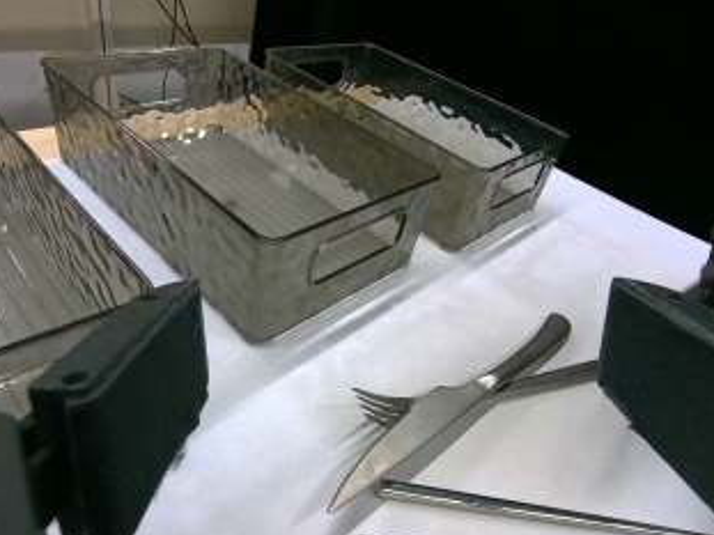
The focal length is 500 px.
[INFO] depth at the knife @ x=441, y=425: 25.0 cm
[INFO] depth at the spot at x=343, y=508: 22.1 cm
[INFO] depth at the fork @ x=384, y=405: 26.7 cm
